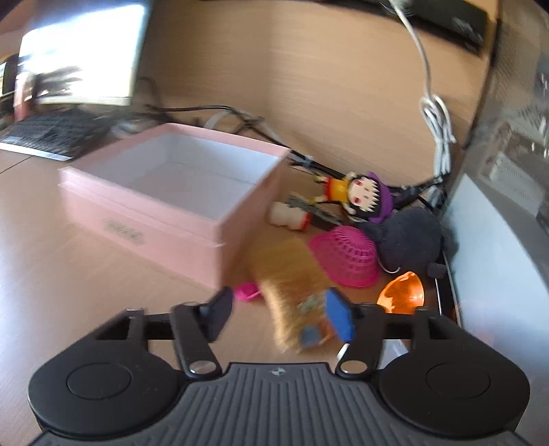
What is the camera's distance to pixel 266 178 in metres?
0.224

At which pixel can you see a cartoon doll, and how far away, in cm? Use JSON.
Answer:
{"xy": [360, 196], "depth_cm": 27.1}

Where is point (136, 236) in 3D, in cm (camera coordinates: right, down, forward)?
(-11.4, 0.3, 18.3)

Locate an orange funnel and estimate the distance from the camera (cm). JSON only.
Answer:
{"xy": [403, 290], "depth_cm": 20.0}

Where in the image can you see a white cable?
(436, 113)

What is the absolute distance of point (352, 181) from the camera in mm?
284

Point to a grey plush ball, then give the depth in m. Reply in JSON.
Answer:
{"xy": [412, 237], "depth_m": 0.218}

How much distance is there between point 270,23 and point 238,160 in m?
0.241

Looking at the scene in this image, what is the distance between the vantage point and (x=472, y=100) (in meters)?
0.253

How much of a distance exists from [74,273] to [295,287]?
189mm

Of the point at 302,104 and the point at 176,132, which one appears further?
the point at 302,104

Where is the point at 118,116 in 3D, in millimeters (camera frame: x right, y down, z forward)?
(-340, -248, 423)

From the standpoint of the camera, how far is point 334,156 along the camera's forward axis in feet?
1.266

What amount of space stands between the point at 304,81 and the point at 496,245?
0.339 m

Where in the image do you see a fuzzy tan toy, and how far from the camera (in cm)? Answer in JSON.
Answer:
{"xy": [288, 271], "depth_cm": 18.1}

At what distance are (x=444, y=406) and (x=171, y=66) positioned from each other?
57.9cm

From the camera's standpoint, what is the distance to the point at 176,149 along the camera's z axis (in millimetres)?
338

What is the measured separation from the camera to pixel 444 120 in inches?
10.52

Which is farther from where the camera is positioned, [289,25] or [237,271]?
[289,25]

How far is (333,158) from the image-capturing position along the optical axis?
1.273 ft

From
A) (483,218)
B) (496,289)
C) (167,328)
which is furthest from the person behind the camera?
(483,218)

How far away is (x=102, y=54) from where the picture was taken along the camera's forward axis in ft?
0.975

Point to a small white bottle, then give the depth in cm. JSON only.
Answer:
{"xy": [288, 216], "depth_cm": 27.1}
